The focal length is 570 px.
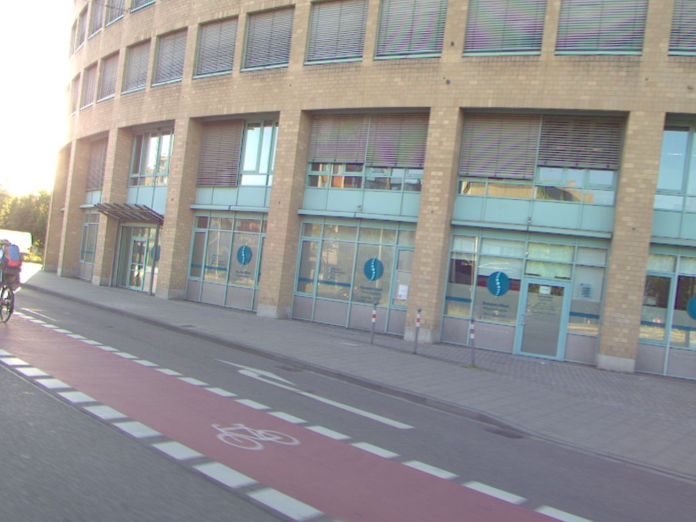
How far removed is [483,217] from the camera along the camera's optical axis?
16864 millimetres

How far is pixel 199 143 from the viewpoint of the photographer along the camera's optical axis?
75.1ft

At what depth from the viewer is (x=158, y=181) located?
25.2 m

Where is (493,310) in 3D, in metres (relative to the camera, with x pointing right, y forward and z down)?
(4.34, 16.52, 1.43)

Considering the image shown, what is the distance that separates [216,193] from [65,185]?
17368 millimetres

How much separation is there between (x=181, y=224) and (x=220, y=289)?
2.99 meters

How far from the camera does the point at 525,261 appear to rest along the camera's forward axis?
16192 mm

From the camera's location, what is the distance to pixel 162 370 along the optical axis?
8.89 m

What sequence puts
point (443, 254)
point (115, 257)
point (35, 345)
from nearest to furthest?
point (35, 345) → point (443, 254) → point (115, 257)

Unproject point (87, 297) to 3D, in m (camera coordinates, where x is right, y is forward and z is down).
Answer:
(-8.97, 20.30, 1.25)

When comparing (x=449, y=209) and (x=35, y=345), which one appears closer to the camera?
(x=35, y=345)

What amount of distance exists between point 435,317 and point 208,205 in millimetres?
10660

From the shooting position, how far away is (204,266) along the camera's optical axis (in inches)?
877

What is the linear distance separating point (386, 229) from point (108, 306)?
8.94 meters

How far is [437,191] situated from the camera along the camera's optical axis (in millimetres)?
16735

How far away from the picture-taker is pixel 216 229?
74.2 ft

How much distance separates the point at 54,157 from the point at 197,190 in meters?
18.6

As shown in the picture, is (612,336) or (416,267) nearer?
(612,336)

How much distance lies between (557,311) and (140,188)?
1862 cm

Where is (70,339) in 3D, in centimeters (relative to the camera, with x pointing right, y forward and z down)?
(-512, 1083, 141)

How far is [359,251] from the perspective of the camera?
18688 mm

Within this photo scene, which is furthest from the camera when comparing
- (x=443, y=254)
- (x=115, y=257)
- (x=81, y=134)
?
(x=81, y=134)

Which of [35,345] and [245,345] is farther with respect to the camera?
[245,345]
